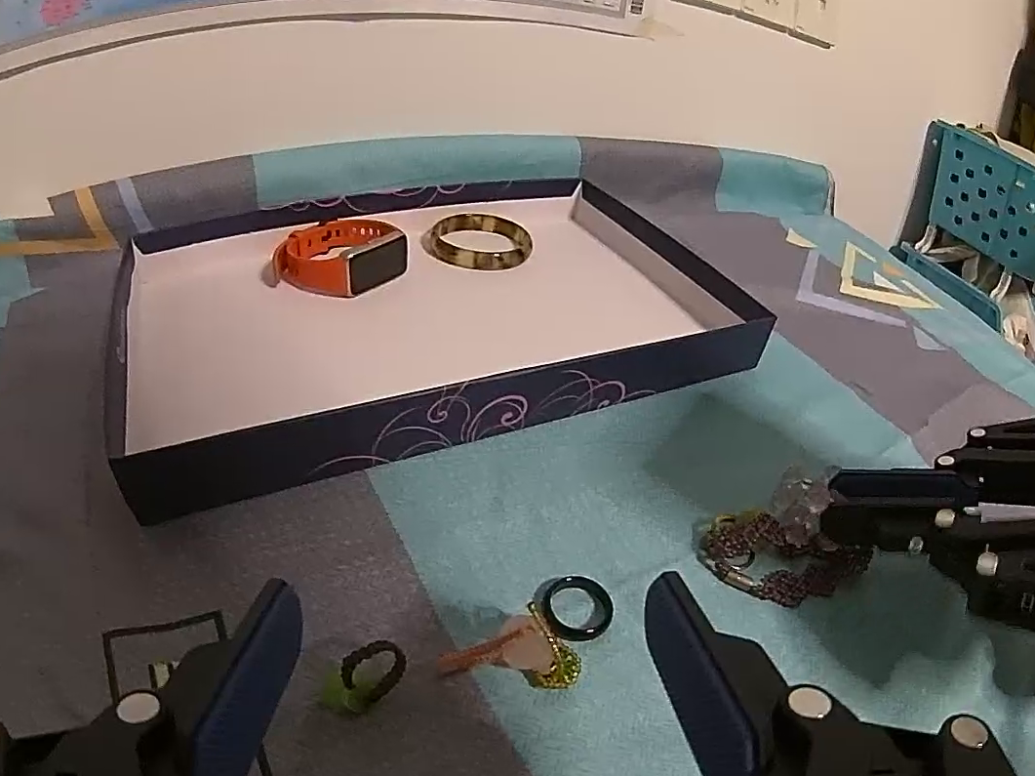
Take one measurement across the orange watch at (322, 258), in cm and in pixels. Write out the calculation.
Actual size ≈ 7.2 cm
Opposite edges: (272, 258), (407, 258)
Size in pixels = 407 − 272 = 135 px
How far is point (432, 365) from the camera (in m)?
0.263
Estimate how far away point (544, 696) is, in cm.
15.6
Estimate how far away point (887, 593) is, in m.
0.186
